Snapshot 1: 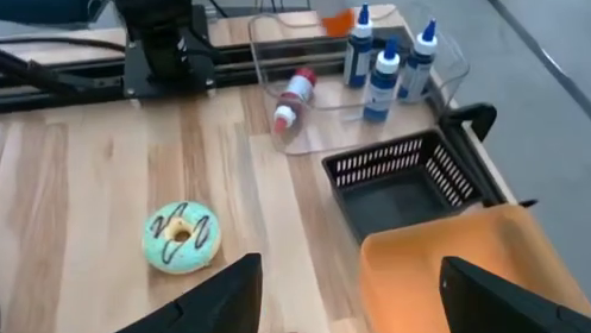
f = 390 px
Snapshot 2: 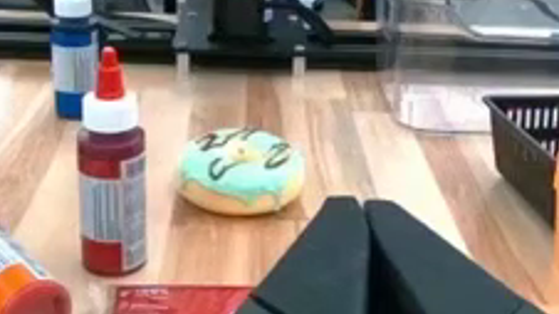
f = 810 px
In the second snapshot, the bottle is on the left.
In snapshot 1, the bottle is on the right.
